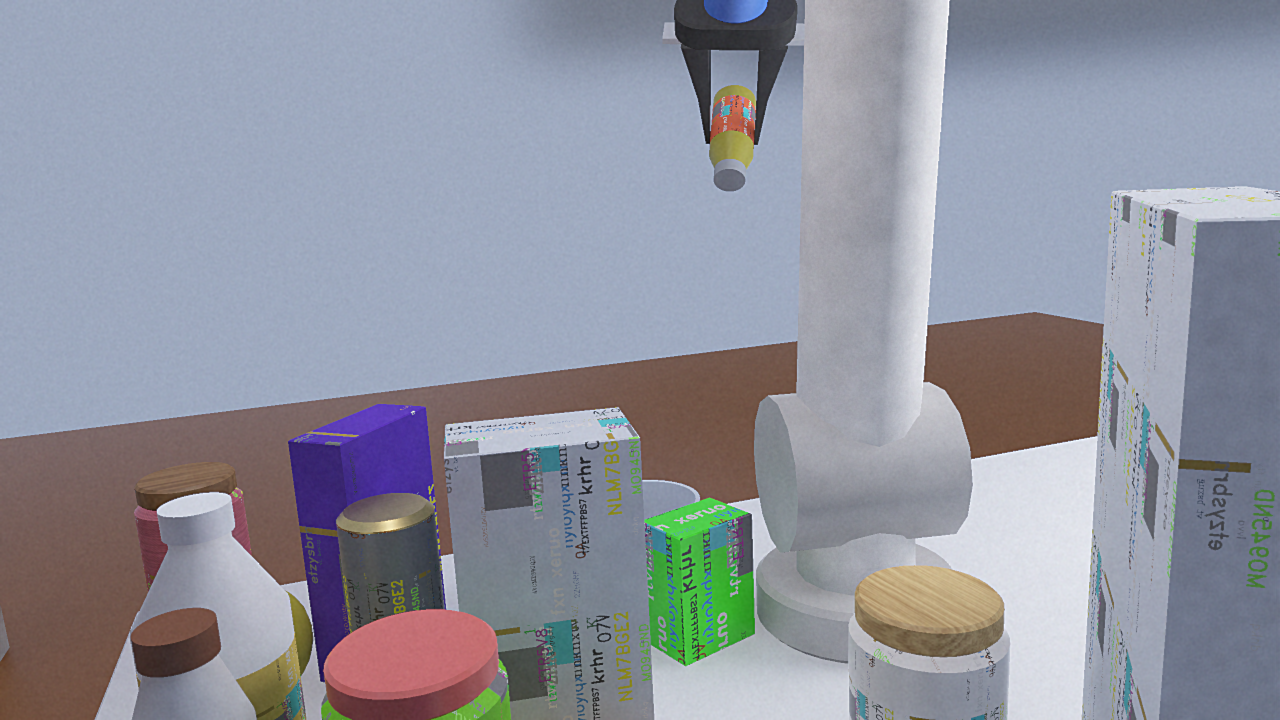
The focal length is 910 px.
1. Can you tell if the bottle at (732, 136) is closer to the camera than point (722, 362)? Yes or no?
yes
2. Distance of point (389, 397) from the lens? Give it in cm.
470.3
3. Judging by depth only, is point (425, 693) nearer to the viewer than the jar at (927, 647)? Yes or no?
yes
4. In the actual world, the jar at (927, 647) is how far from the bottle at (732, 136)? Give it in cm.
55.8
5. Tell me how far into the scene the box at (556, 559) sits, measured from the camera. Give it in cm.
48.3
